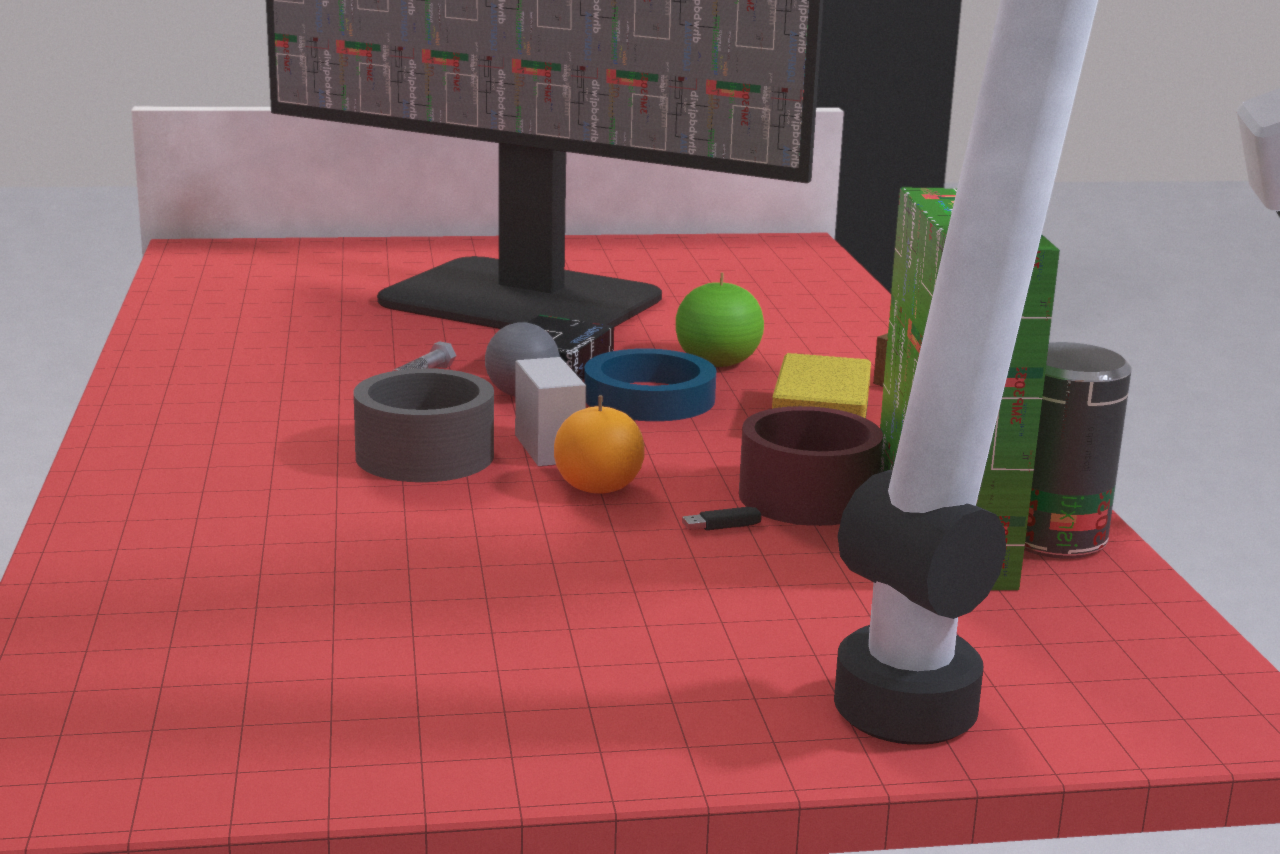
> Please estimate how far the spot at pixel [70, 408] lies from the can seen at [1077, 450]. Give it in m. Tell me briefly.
The distance is about 3.02 metres.
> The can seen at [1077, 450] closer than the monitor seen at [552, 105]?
yes
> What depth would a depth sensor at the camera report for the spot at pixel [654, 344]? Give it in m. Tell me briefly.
Roughly 1.44 metres.
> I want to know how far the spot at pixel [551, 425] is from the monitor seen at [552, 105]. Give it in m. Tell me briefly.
About 0.41 metres.
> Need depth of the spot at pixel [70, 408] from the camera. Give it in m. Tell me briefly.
Estimated at 3.66 metres.
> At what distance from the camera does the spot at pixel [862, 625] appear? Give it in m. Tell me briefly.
0.97 metres.
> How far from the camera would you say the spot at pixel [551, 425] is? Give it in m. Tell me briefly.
1.17 metres.
